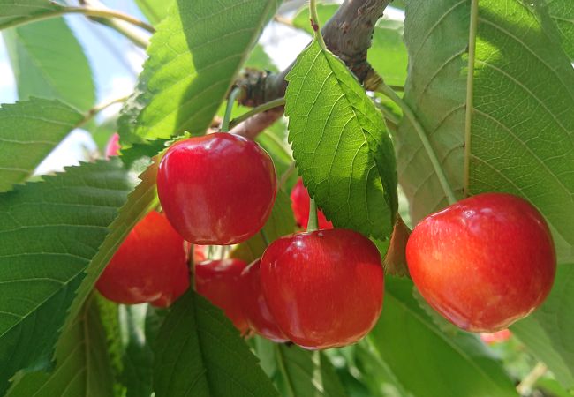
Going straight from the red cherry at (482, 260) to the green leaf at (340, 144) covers 0.033 metres.
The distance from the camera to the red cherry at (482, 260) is 0.147 metres.
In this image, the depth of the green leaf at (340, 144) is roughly 0.162 metres.
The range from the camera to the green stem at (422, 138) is 0.174 metres.
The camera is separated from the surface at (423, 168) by 0.184 metres.
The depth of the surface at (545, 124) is 0.162 metres.
